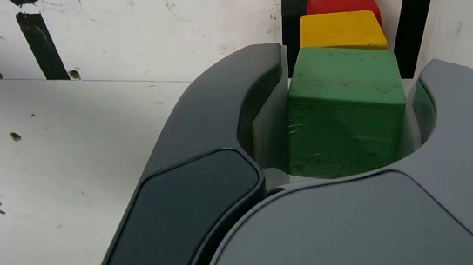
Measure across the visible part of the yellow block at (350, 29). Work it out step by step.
Real span ≈ 4.1 cm
Edge pixels: (300, 29), (381, 29)
Apparent span = 381 - 300 = 81 px
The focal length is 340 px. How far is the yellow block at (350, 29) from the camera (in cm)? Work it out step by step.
Depth = focal length × real span / apparent span = 340 × 4.1 / 81 = 17.2 cm
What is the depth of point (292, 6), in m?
0.227
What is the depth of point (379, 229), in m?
0.055
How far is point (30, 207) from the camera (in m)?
0.368
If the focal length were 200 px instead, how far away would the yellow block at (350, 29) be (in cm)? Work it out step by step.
Depth = focal length × real span / apparent span = 200 × 4.1 / 81 = 10.1 cm
